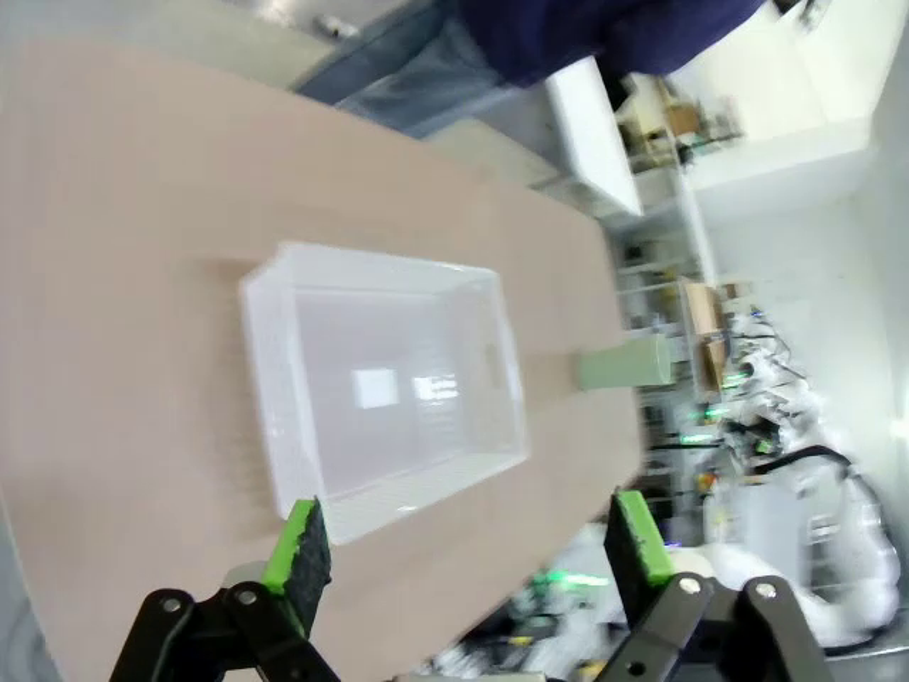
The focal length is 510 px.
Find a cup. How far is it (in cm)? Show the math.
Location: (625, 364)
Endpoints: (622, 344), (625, 386)
Apparent size = √((625 − 622)² + (386 − 344)²) = 42 px
Real size ≈ 7.1 cm
Depth = focal length × real size ÷ apparent size = 510 × 7.1 ÷ 42 = 86.2 cm
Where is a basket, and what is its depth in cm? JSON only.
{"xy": [381, 388], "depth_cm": 49.4}
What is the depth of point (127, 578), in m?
0.270
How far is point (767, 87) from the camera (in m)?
3.165
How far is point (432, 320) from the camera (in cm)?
57.7
